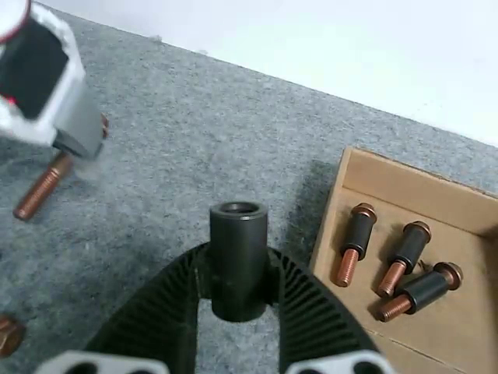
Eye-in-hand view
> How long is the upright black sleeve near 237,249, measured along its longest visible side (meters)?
Approx. 0.040 m.
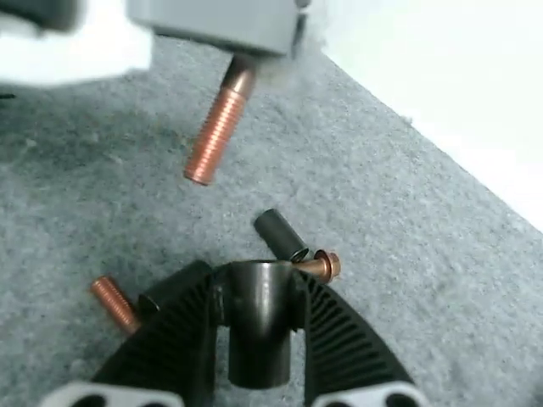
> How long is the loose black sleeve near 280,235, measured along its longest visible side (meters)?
Approx. 0.036 m.
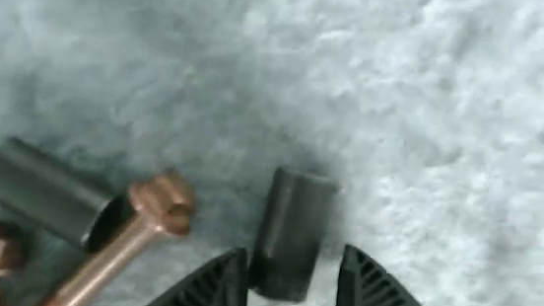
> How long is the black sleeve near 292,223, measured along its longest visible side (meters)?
Approx. 0.035 m.
